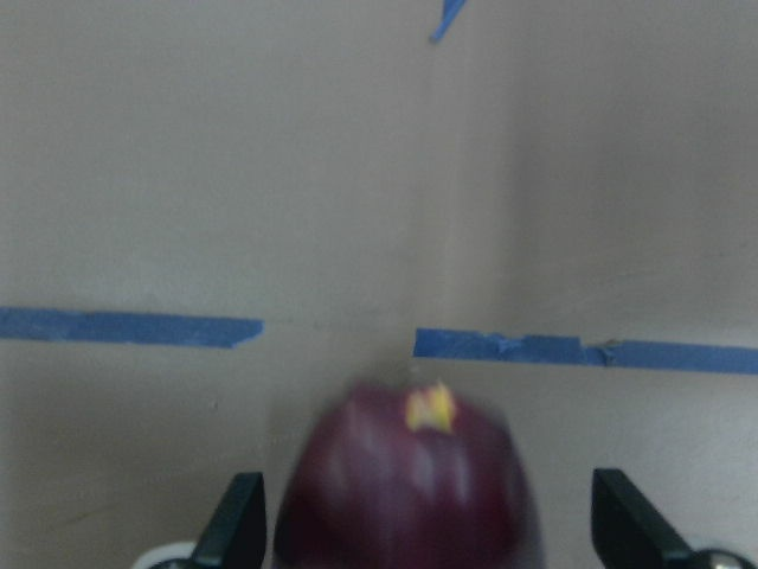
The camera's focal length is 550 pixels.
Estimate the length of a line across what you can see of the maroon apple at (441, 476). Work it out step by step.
Actual span ≈ 7.8 cm
Endpoints: (293, 476), (525, 476)
Apparent span = 525 − 293 = 232 px
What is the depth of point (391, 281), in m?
0.19
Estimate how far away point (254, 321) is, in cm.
18.2
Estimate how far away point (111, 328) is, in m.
0.18
